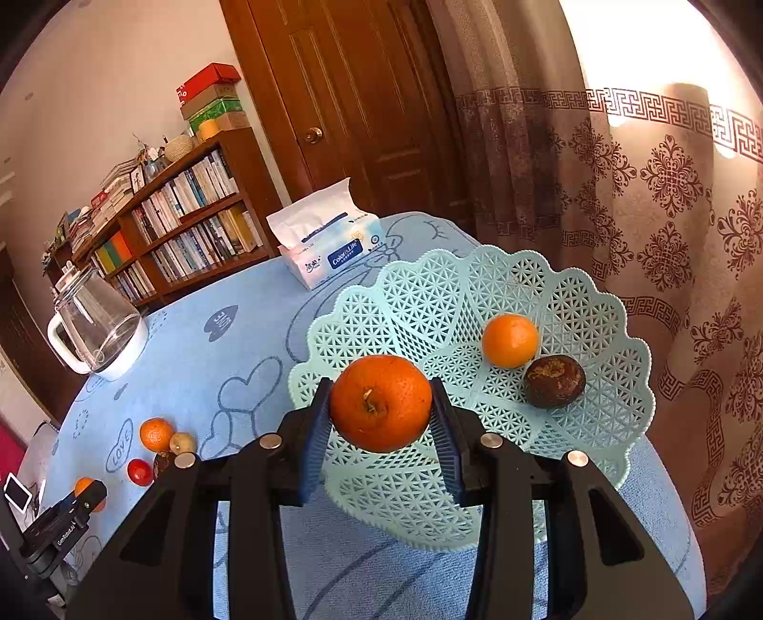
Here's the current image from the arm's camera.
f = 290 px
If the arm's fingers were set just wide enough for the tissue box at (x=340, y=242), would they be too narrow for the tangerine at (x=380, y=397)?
no
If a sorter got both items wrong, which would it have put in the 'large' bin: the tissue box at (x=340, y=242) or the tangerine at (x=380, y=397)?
the tangerine
